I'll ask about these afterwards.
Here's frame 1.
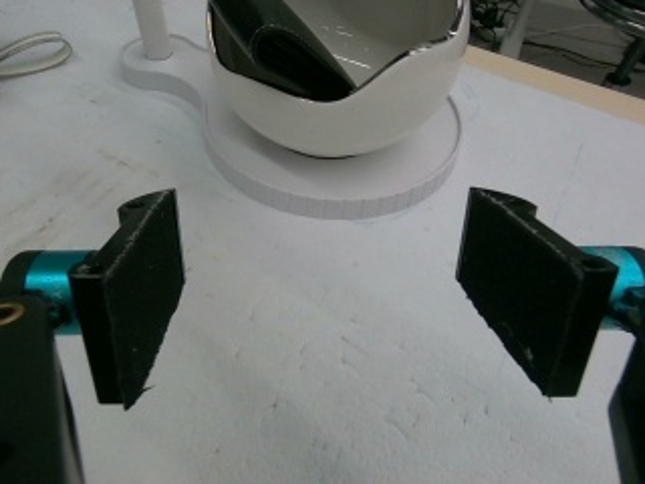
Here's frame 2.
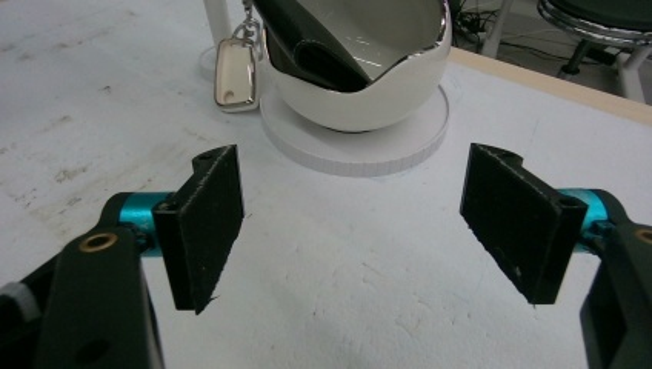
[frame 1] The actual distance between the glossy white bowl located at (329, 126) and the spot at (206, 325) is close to eleven centimetres.
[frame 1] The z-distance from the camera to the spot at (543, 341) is nine centimetres.
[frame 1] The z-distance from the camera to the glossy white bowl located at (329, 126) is twenty-one centimetres.
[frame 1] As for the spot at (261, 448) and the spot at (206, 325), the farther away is the spot at (206, 325).
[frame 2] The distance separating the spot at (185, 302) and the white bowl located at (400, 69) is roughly seventeen centimetres.
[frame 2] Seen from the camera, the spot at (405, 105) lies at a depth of twenty-two centimetres.
